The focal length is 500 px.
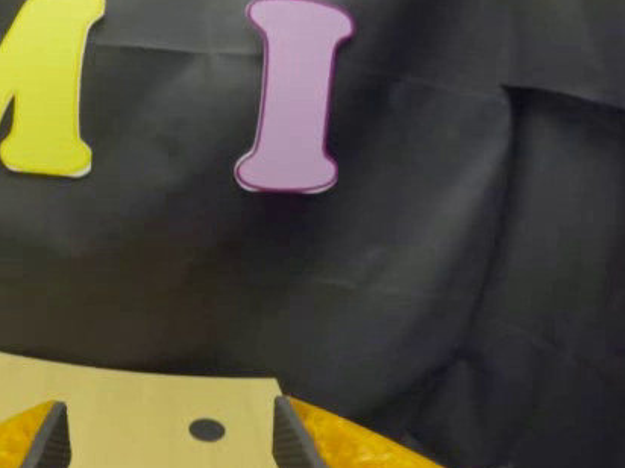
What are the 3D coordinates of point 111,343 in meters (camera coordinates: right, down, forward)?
(-0.324, 0.208, 0.758)

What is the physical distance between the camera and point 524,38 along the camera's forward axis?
82.0 cm

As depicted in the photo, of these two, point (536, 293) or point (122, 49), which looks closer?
point (122, 49)

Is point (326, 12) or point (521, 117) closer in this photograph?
point (326, 12)

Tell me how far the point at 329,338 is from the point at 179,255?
320mm

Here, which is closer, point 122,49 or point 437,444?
point 122,49

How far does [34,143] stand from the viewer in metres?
0.62

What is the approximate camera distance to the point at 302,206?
0.76 metres

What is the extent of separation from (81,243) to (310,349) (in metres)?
0.44

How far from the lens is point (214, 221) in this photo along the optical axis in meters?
0.72

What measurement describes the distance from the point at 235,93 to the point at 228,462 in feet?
1.92

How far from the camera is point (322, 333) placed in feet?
2.81

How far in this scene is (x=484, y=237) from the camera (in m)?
0.91

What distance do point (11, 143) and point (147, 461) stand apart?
1.825 ft

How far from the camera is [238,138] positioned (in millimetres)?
688

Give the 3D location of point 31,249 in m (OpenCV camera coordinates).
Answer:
(-0.419, 0.026, 0.664)

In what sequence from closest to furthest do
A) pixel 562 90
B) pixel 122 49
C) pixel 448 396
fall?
pixel 122 49 → pixel 562 90 → pixel 448 396

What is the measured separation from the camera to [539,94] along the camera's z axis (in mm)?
845

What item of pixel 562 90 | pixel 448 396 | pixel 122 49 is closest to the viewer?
pixel 122 49

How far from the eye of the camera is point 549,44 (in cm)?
77.8

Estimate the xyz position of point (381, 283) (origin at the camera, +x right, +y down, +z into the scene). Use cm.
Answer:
(12.3, 9.5, 86.0)

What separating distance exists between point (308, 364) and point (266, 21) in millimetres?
642

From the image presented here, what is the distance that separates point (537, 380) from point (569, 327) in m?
0.13
